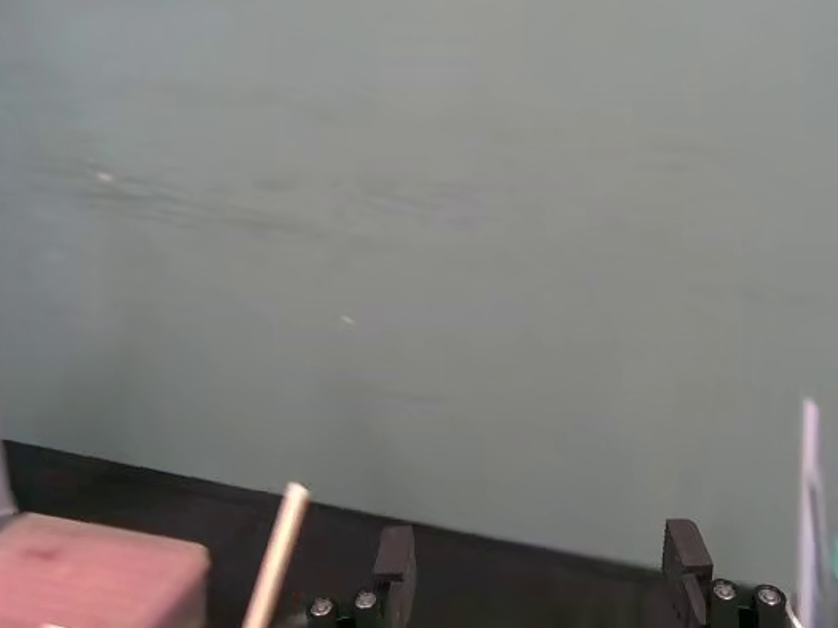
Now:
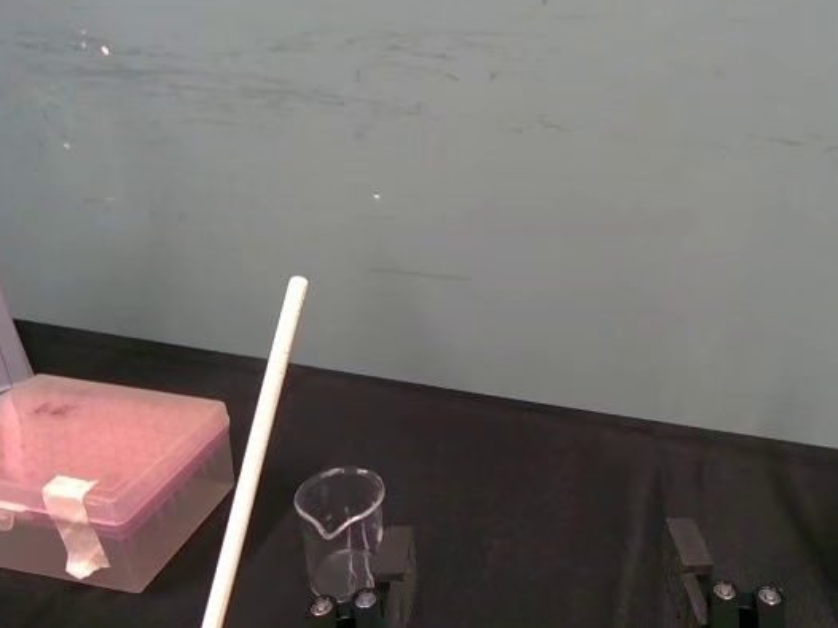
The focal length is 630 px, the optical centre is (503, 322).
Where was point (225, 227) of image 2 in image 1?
[201, 340]
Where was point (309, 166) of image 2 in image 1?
[288, 290]
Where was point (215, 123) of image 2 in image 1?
[202, 246]
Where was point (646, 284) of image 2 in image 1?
[597, 412]
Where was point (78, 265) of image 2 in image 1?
[49, 369]
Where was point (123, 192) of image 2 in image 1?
[104, 303]
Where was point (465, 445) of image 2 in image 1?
[424, 581]
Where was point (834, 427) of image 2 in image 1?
[771, 551]
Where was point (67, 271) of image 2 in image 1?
[37, 374]
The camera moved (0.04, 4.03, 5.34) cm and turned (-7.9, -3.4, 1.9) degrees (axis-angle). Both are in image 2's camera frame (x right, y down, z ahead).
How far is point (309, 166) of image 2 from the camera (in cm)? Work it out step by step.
Match in image 1: (288, 290)
Lens distortion: small
Corrected for the turn = (288, 290) rotated by (7.9, 3.4, -1.9) degrees = (324, 210)
Shift in y = 210 − 166 = 44 px
Pixels from centre = 210 − 322 = -112 px
Depth = (focal length × move down − pixels from centre × move ahead) ÷ shift = (630 × 4.03 − (-112) × 5.34) ÷ 44 = (2538.9 − (-598.08)) ÷ 44 = 3136.98 ÷ 44 = 71.3 cm
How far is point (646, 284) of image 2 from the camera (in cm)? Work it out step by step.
Match in image 1: (597, 412)
Lens distortion: small
Corrected for the turn = (597, 412) rotated by (7.9, 3.4, -1.9) degrees = (636, 321)
Shift in y = 321 − 284 = 37 px
Pixels from centre = 321 − 322 = -1 px
Depth = (focal length × move down − pixels from centre × move ahead) ÷ shift = (630 × 4.03 − (-1) × 5.34) ÷ 37 = (2538.9 − (-5.34)) ÷ 37 = 2544.24 ÷ 37 = 68.8 cm
